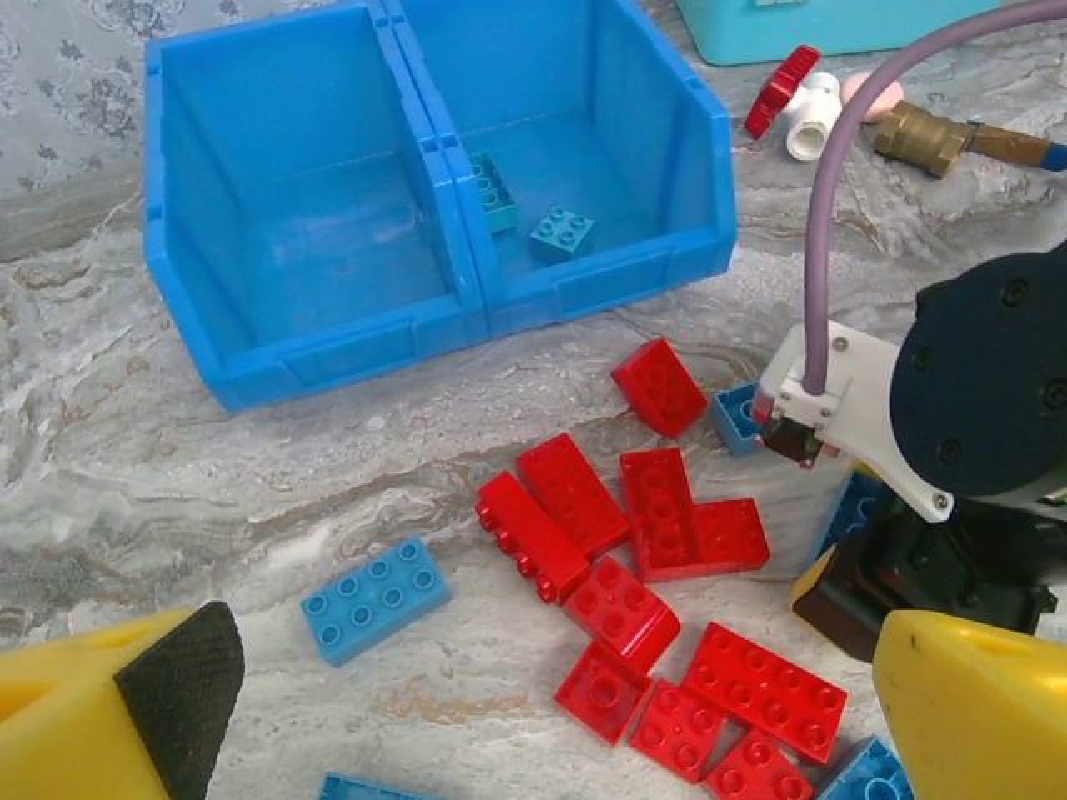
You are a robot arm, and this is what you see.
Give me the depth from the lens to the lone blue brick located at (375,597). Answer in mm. 308 mm
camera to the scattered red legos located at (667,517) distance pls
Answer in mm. 323 mm
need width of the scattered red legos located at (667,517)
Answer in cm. 3.2 cm
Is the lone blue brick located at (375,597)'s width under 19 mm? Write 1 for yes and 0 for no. 0
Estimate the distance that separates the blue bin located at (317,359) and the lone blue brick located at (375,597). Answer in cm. 13.0 cm
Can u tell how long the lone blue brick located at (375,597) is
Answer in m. 0.063 m
